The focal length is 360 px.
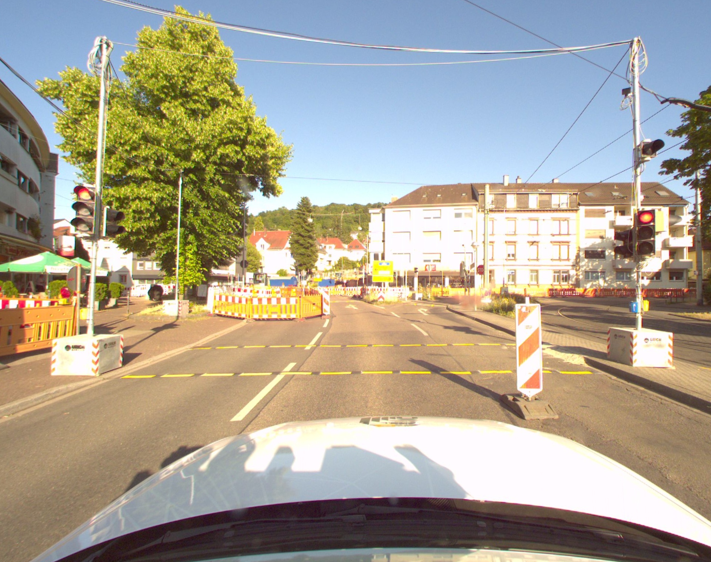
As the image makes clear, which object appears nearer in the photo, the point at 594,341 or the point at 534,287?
the point at 594,341

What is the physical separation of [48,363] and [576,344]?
11.2 m

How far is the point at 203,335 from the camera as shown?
11.4 metres

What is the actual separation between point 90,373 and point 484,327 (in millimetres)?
10651

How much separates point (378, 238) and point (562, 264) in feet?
82.2

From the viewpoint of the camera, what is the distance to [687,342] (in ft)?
30.4

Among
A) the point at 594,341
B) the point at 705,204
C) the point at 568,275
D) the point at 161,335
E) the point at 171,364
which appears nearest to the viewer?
the point at 171,364

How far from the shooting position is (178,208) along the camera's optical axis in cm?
1558

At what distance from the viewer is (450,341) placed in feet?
30.7

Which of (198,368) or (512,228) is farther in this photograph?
(512,228)

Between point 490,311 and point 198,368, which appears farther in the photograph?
point 490,311

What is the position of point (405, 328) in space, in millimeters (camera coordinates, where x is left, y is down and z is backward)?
(-1762, 1592, -12020)

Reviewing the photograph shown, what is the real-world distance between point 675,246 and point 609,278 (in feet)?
30.0

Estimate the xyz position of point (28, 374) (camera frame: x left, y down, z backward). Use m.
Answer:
(5.57, 1.59, -6.60)

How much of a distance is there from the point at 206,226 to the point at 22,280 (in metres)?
18.3

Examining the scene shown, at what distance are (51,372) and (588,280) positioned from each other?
52.0 meters

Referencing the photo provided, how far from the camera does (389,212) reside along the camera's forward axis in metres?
49.8

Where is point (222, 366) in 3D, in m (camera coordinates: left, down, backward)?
(2.53, 1.63, -7.08)

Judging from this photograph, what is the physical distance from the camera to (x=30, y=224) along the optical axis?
2558 cm

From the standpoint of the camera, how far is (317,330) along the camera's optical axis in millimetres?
12183

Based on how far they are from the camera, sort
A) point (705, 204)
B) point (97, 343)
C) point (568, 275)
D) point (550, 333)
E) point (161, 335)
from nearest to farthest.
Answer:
point (97, 343), point (550, 333), point (161, 335), point (705, 204), point (568, 275)

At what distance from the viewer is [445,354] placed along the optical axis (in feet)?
24.3

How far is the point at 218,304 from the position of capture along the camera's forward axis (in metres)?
16.4
